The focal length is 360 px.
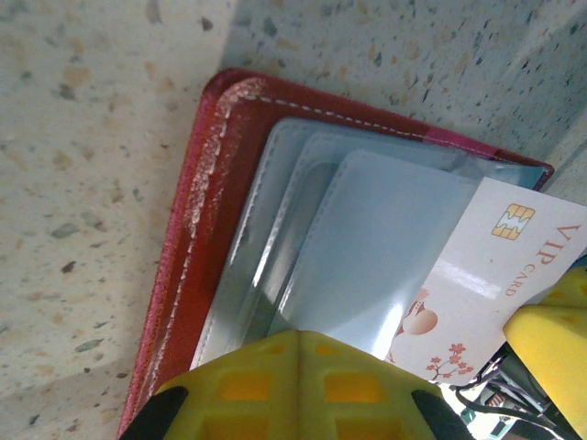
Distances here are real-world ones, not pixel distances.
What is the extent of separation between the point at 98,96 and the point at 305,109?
0.033m

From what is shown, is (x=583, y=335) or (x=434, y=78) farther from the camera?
(x=583, y=335)

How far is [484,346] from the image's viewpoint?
0.445 ft

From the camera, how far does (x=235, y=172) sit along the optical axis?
0.201 feet

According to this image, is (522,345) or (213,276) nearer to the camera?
(213,276)

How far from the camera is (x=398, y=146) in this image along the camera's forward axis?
0.079m

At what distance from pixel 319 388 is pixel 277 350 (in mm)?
16

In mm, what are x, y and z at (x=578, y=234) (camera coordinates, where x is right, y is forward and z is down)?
(88, 110, 5)

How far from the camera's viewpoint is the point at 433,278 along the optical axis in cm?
11.7

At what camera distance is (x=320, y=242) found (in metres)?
0.080

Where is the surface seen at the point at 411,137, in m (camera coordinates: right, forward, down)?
(0.028, 0.083, -0.019)

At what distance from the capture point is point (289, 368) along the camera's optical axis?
0.229 ft

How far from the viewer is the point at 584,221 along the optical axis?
107 millimetres

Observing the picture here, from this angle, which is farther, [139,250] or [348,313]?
[348,313]

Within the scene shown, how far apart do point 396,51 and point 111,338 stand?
80 mm

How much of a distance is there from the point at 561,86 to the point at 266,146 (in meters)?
0.125

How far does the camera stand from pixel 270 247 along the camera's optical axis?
0.073 meters
